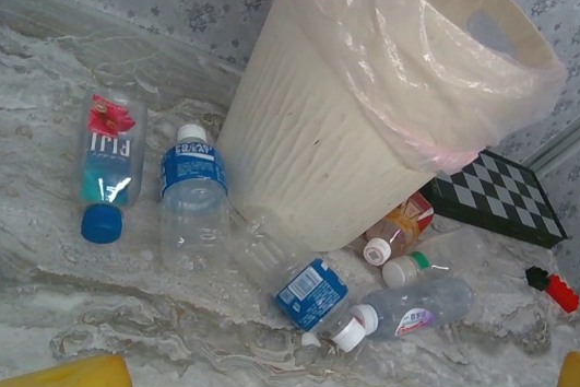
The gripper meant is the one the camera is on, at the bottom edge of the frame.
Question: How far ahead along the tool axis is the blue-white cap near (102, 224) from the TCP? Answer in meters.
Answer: around 0.241 meters

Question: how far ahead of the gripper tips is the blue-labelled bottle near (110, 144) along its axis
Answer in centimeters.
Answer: around 29.9 centimeters

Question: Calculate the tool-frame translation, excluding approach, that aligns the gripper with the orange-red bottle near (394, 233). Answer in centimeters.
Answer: 6.7 centimeters to the right, then 17.6 centimeters down

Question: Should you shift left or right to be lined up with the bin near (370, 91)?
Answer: right

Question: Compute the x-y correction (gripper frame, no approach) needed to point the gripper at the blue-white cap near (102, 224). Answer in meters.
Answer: 0.196 meters to the left, then 0.084 meters down

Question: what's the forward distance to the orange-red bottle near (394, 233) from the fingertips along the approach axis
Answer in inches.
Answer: around 15.9 inches

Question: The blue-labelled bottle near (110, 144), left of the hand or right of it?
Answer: left

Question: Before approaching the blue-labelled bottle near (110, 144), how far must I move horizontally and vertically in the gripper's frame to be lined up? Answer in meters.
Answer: 0.206 meters to the left, then 0.034 meters down

